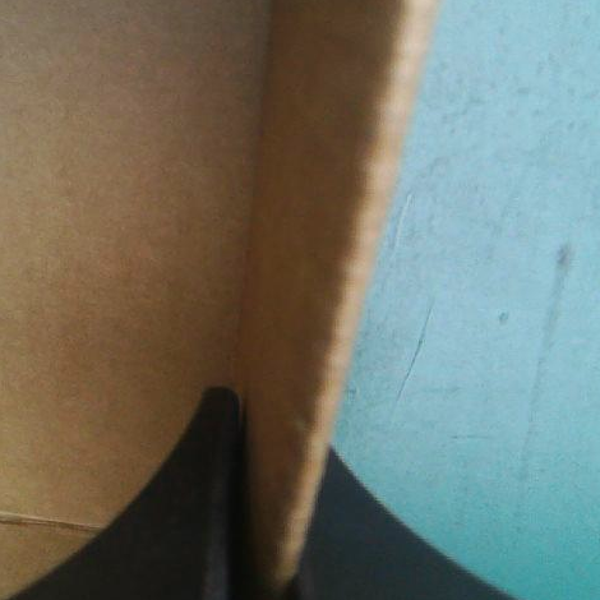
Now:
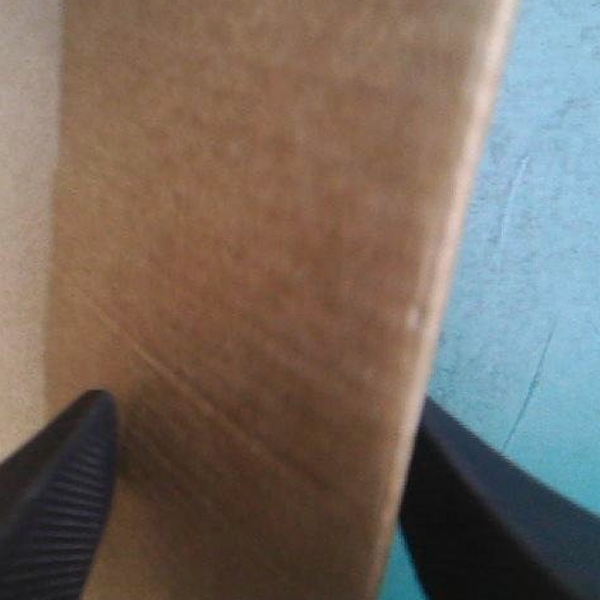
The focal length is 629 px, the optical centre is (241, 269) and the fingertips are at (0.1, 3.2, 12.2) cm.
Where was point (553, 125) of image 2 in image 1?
[426, 174]
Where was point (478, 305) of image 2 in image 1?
[382, 289]
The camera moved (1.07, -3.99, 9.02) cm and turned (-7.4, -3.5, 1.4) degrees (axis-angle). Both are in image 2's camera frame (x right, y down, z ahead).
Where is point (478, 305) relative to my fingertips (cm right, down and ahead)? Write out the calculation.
In image 1: (382, 289)
Lens distortion: small
With the camera's turn undone = (382, 289) rotated by (7.4, 3.5, -1.4) degrees = (423, 203)
Shift in y = 203 - 305 = -102 px
Pixels from centre = 203 - 269 = -66 px
Depth = (focal length * move down - pixels from centre * move ahead) / shift = (629 * (-3.99) - (-66) * 9.02) / (-102) = (-2509.71 - (-595.32)) / (-102) = -1914.39 / (-102) = 18.8 cm
Right of the camera = (x - centre x) * depth / focal length = (478 - 241) * 18.8 / 629 = 7.1 cm
Down from the camera = (y - centre y) * depth / focal length = (305 - 269) * 18.8 / 629 = 1.1 cm
Offset = (right, down, depth) - fingertips = (7.1, 1.1, 18.8) - (0.1, 3.2, 12.2) = (7.0, -2.1, 6.6) cm
If I closed now, would that point be between the fingertips? no
